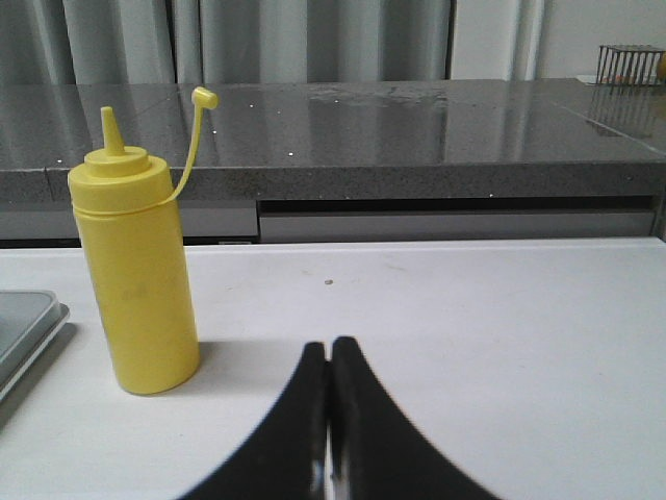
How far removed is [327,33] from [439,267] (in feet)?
2.48

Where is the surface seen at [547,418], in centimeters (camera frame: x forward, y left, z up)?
(35.0, -14.8, -12.2)

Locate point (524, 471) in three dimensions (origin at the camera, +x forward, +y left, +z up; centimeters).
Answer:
(31.2, -11.8, -14.1)

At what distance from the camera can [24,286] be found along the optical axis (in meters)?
0.53

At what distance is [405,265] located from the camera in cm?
55.1

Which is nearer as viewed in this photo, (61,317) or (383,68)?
(61,317)

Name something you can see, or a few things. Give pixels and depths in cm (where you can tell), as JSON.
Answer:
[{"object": "bottle", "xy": [136, 275], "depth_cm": 33.7}, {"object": "small wire basket", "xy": [630, 61]}]

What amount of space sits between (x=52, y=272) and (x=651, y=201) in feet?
2.21

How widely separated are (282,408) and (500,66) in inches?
44.85

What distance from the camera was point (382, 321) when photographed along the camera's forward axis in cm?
45.7

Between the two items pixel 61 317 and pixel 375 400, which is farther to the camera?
pixel 61 317

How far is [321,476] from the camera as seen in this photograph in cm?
6.6

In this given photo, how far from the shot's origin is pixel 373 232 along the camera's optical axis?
0.61 metres

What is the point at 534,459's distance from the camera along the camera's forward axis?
1.050 feet

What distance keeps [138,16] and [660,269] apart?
40.27 inches

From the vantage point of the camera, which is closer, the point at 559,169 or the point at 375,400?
the point at 375,400

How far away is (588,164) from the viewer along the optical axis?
0.56 m

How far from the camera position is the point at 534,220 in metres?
0.60
